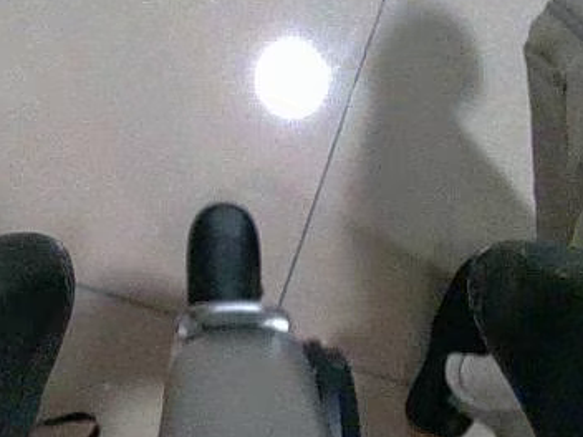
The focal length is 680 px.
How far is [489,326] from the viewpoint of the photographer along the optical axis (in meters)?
0.107

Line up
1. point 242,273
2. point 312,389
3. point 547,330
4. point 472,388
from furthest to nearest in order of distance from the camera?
point 242,273 > point 472,388 > point 312,389 > point 547,330

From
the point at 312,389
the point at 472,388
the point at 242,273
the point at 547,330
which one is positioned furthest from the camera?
the point at 242,273

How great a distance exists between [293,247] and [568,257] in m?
0.567

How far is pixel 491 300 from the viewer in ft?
0.349

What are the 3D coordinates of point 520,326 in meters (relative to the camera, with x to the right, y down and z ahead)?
(0.031, 0.015, 0.095)

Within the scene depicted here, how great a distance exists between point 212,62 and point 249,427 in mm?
450

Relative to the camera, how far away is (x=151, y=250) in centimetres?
64.1

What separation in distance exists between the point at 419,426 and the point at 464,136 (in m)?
0.286

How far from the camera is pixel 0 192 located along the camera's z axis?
2.009ft

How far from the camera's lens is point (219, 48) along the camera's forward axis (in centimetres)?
62.6

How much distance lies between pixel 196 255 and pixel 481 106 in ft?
1.027

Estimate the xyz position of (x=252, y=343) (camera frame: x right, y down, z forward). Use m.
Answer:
(-0.019, 0.059, 0.317)

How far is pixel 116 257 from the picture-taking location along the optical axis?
0.636 meters

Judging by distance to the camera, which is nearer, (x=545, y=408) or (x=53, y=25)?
(x=545, y=408)

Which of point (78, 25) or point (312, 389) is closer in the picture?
point (312, 389)

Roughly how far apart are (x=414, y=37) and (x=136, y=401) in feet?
1.464

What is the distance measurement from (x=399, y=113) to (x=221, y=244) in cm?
21.6

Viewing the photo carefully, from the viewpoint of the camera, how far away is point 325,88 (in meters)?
0.646

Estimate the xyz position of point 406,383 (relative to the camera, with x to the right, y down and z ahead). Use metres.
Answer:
(0.113, 0.166, 0.691)

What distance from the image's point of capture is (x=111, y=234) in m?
0.633

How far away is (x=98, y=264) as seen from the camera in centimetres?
63.5

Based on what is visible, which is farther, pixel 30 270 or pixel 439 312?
pixel 439 312
